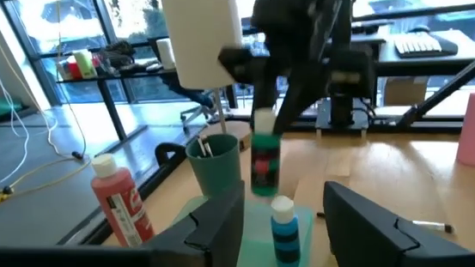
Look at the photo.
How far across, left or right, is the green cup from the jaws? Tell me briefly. Best guess: 7.2 cm left.
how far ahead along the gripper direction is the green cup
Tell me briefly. 28.8 cm or so.
